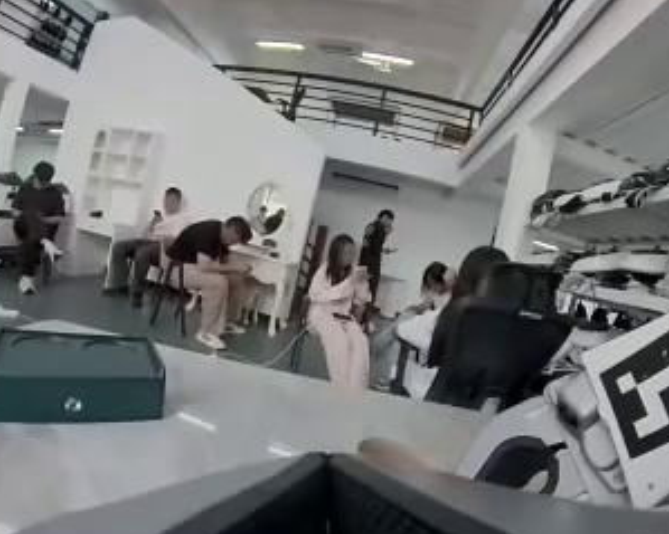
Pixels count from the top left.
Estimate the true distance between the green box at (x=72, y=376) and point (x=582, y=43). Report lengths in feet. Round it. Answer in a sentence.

In the real scene, the green box at (x=72, y=376) and point (x=582, y=43) are separated by 9 feet, point to point.

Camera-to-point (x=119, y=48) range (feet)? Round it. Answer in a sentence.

Relative to the camera, point (x=119, y=48) sits at a depth of 12 feet.

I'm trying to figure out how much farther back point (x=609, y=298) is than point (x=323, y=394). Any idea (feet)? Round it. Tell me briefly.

The extra depth of point (x=609, y=298) over point (x=323, y=394) is 2 feet.

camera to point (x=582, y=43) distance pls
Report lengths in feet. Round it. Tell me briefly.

The camera sees point (x=582, y=43) at a depth of 6 feet.

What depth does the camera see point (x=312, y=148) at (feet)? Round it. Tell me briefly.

The camera sees point (x=312, y=148) at a depth of 13 feet.

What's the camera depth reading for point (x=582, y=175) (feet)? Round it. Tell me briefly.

The z-distance from the camera to point (x=582, y=175) is 10 feet.

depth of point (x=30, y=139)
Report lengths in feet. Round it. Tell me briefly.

The photo places point (x=30, y=139) at a depth of 13 feet.

